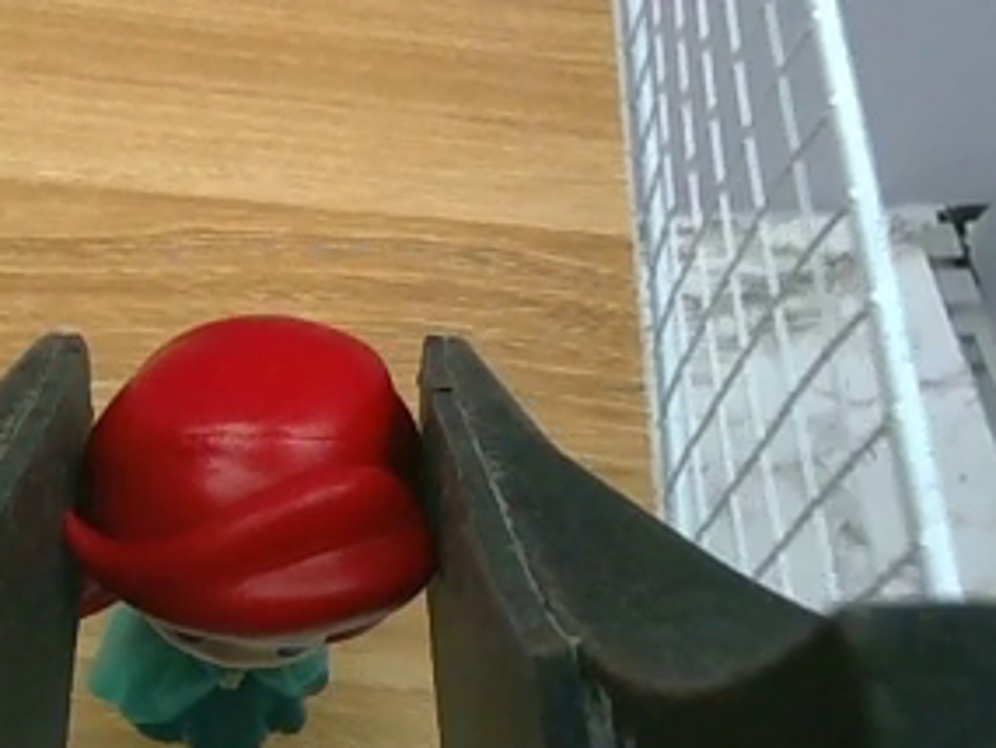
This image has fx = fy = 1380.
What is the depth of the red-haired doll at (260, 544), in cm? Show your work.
True size ≈ 3.2 cm
Edge pixels: (108, 410), (360, 632)
Size in the image = √((360 − 108)² + (632 − 410)²) = 336 px
Distance from the camera = focal length × true size ÷ size in the image = 1380 × 3.2 ÷ 336 = 13.1 cm
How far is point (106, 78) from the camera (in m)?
0.236
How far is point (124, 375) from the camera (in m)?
0.203
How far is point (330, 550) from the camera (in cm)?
12.6
